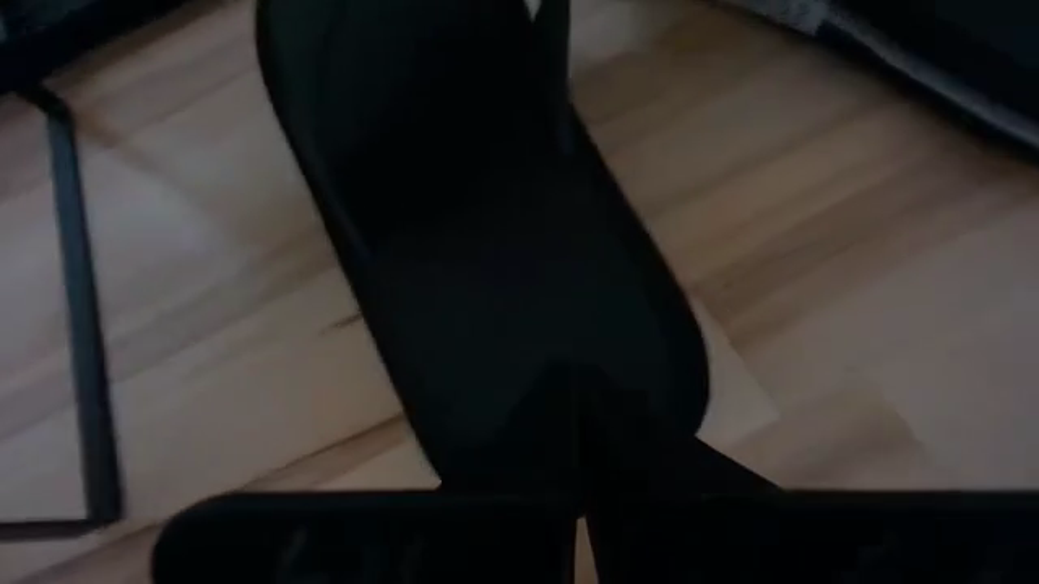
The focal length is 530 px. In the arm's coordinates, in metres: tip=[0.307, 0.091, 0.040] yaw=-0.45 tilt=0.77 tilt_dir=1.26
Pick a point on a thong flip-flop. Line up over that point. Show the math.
Thong flip-flop: pixel (517, 289)
Where the gripper would land: (581, 429)
Offset right in the picture ≈ -0.019 m
Offset up in the picture ≈ 0.043 m
Picture right, in the arm's axes = (cos(yaw), sin(yaw)) = (cos(-0.45), sin(-0.45)) = (0.900, -0.435)
Picture up, in the arm's axes = (-sin(yaw), cos(yaw)) = (0.435, 0.900)
Move = offset right × picture right + offset up × picture up = -0.019 × (0.900, -0.435) + 0.043 × (0.435, 0.900) = (0.002, 0.047) m
Goal = tip + move = (0.307, 0.091) + (0.002, 0.047) = (0.309, 0.138) m
Distance to move = √(0.002² + 0.047²) = 0.047 m
Lined up before the move (within 0.02 m)? 0.047 ≥ 0.02, so no
